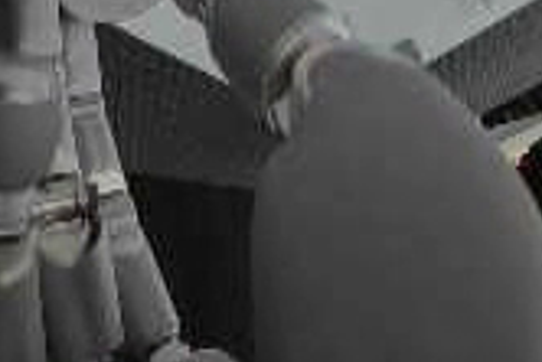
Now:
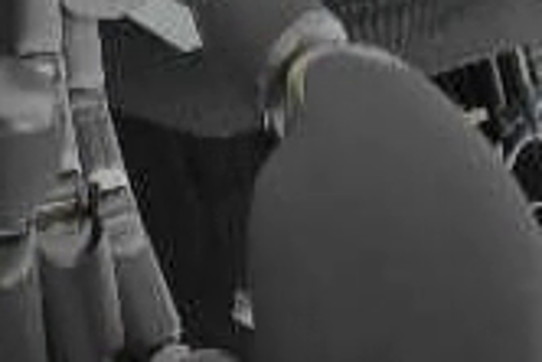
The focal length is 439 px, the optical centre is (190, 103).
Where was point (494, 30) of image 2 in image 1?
out of view
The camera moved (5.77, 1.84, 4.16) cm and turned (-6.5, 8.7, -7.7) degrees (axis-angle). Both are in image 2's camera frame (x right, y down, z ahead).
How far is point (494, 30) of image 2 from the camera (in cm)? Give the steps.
Match in image 1: out of view, so can't triangulate
Depth ~ 47.0 cm
